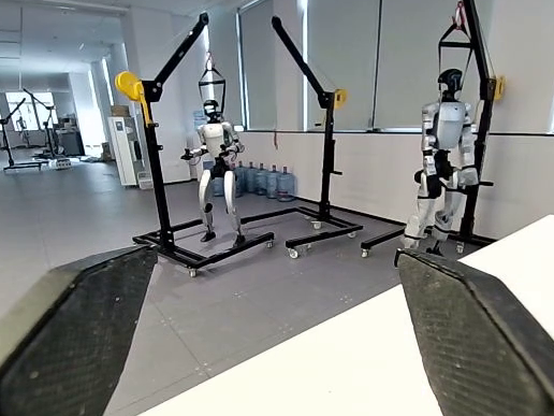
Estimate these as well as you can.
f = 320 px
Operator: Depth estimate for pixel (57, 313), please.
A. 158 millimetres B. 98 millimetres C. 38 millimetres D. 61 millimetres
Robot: D. 61 millimetres
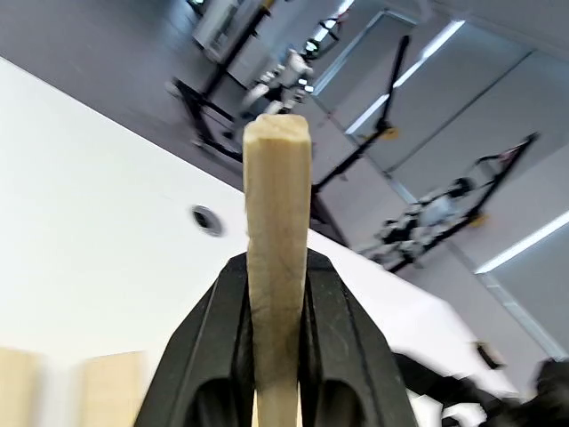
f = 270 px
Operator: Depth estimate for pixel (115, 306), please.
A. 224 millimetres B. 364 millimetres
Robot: A. 224 millimetres
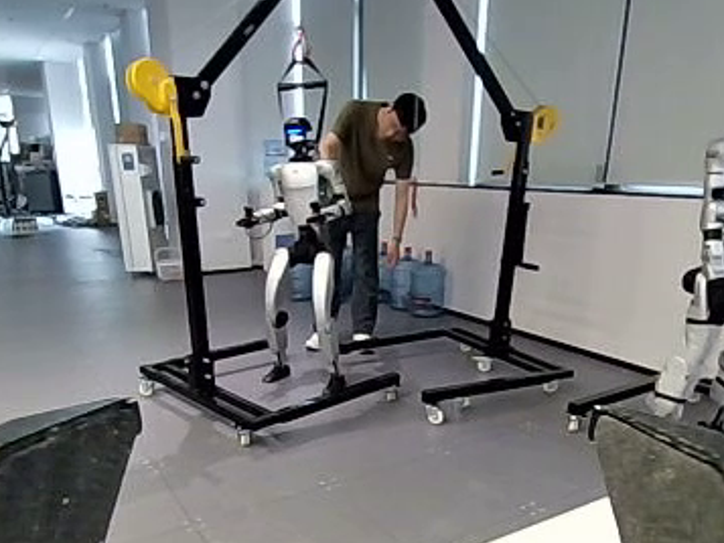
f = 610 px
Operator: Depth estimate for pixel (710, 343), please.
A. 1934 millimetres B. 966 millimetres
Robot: A. 1934 millimetres
